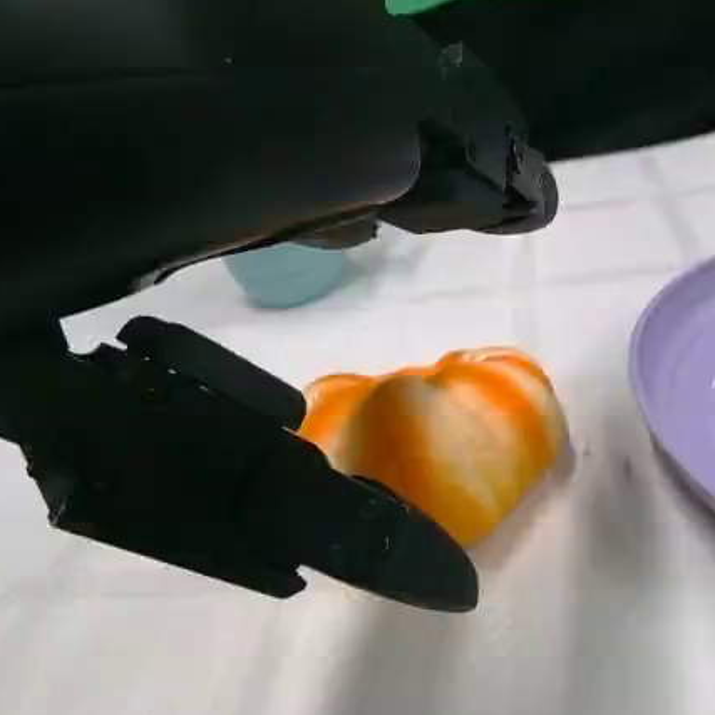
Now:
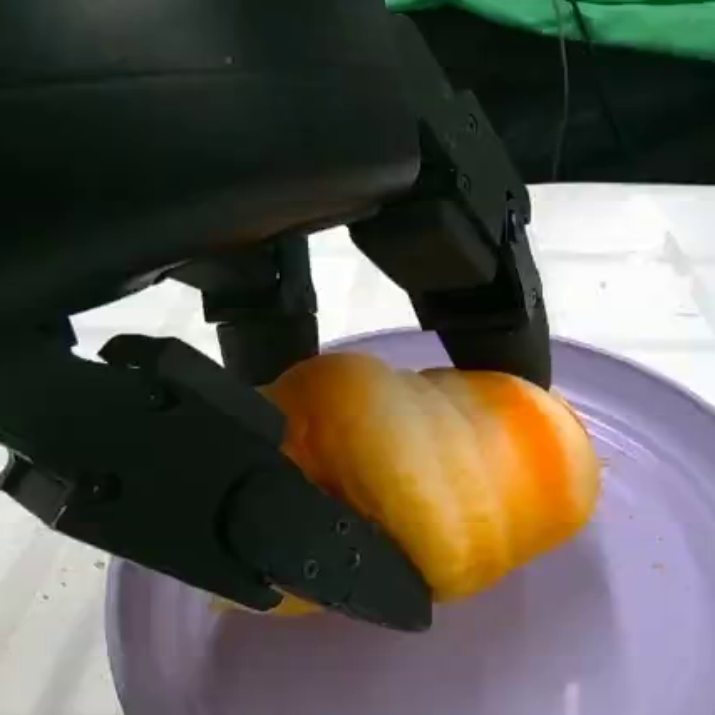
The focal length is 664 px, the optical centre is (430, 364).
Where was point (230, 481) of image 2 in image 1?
on the gripper
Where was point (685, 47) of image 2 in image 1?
out of view
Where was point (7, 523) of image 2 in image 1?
hidden
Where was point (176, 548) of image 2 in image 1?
on the gripper
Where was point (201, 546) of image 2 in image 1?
on the gripper
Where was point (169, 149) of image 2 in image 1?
on the gripper
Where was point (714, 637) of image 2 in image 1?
out of view
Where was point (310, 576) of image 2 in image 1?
on the gripper
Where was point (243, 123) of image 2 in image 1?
on the gripper
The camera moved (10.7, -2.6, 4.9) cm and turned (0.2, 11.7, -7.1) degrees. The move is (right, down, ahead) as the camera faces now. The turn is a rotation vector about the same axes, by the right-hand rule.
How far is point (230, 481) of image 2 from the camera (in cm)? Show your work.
In image 1: it moves with the camera, so can't triangulate
Estimated depth ~ 9.1 cm
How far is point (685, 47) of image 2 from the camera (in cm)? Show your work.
In image 1: out of view, so can't triangulate
Estimated depth ~ 59.6 cm
